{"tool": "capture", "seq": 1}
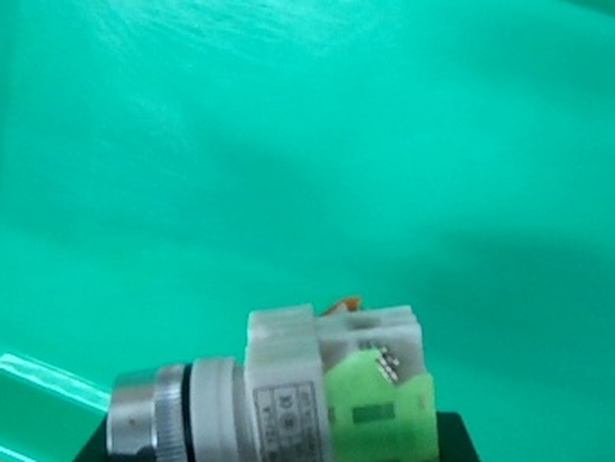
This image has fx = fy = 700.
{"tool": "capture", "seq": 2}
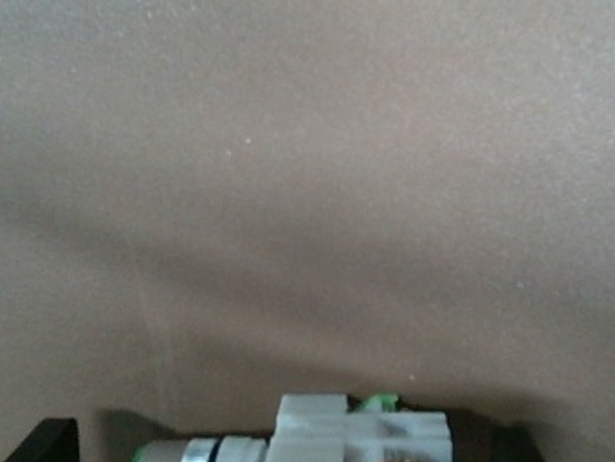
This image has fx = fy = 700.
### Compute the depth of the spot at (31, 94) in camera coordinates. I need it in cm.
14 cm.

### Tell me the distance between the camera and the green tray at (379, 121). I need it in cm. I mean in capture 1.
23 cm.

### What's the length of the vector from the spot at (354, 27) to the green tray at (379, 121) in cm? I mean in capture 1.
3 cm.

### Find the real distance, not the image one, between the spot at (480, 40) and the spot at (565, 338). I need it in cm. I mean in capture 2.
6 cm.

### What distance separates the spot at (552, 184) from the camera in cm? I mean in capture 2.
14 cm.

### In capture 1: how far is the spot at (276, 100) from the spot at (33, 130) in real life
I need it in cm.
9 cm.

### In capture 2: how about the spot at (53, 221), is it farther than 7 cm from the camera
Yes.

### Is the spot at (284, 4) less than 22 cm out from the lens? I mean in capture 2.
Yes.

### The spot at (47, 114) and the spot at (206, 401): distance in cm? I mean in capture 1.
16 cm.

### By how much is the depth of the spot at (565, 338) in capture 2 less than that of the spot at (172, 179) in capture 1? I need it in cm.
11 cm.

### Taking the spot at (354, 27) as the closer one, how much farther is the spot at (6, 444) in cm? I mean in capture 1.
7 cm.

